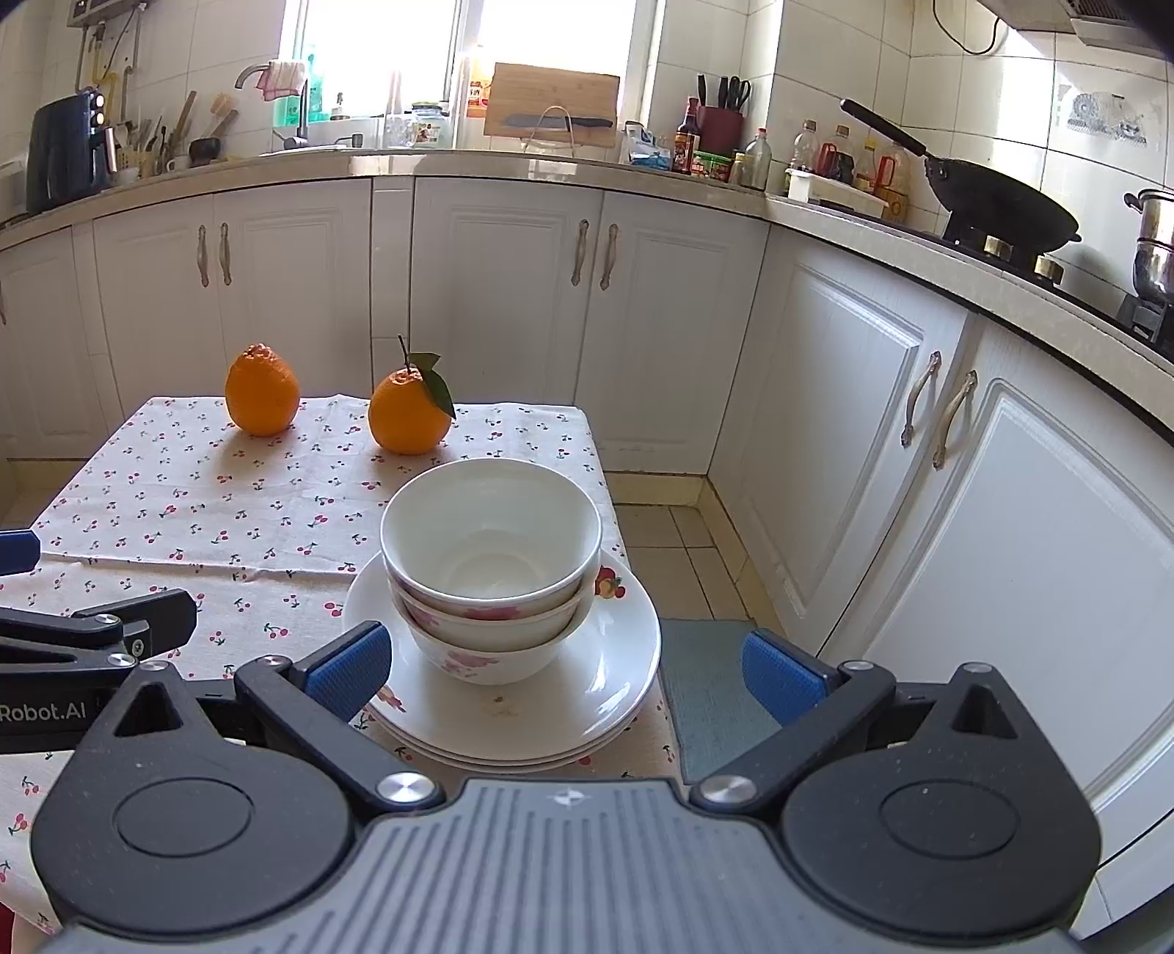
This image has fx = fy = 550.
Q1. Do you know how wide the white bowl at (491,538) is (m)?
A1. Around 0.109 meters, I'd say.

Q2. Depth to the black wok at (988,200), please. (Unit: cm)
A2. Approximately 57.7 centimeters.

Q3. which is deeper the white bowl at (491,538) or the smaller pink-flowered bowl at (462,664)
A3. It would be the white bowl.

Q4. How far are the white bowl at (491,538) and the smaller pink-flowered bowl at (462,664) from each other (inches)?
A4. That's roughly 2.9 inches.

